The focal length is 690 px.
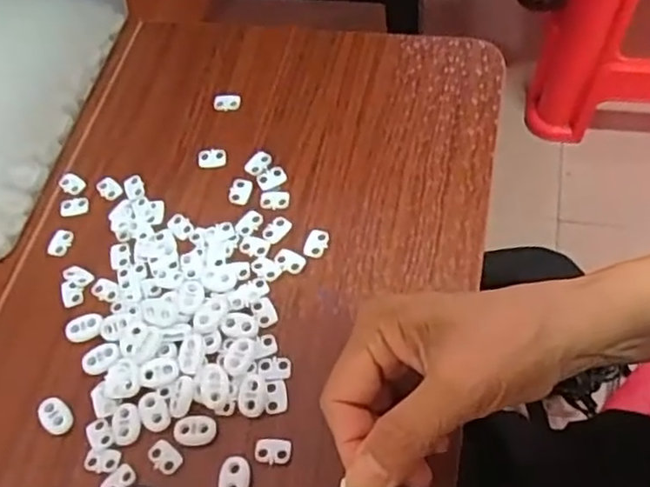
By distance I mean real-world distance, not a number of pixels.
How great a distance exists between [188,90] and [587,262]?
67.8 cm

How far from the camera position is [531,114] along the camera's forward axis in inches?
42.99

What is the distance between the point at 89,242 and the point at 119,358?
0.093m

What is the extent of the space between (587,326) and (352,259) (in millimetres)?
159

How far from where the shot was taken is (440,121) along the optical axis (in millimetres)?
467

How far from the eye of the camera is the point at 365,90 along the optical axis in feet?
1.590

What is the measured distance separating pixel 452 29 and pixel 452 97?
0.903 meters

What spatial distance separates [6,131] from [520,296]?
0.362 meters

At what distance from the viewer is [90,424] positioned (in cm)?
37.7

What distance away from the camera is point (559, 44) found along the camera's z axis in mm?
1005

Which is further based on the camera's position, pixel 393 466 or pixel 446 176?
pixel 446 176

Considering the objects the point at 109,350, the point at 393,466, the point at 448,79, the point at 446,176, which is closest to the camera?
the point at 393,466

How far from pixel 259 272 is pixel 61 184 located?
6.42 inches

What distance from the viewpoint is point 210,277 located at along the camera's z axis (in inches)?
16.21

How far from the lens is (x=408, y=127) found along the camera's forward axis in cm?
46.5

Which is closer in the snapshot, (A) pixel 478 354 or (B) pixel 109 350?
(A) pixel 478 354

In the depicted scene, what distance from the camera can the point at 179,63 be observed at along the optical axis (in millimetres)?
517

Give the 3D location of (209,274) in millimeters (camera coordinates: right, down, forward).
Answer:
(-70, 19, 414)

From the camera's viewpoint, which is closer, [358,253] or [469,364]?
[469,364]

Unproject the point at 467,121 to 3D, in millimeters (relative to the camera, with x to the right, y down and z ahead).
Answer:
(96, -83, 465)

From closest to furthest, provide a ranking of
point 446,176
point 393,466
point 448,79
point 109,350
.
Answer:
point 393,466, point 109,350, point 446,176, point 448,79

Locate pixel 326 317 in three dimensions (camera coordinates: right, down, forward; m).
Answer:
(0.001, 0.043, 0.396)

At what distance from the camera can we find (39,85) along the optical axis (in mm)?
493
